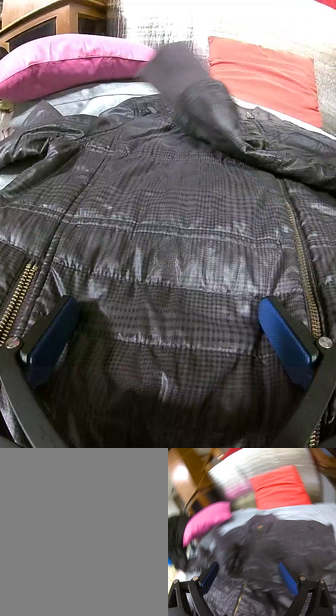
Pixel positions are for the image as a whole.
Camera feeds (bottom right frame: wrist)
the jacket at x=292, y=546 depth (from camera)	190 millimetres
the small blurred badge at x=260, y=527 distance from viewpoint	331 millimetres
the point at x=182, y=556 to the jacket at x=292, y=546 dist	727 millimetres
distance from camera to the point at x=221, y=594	154 millimetres
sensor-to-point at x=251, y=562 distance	210 millimetres
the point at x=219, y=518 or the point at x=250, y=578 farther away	the point at x=219, y=518
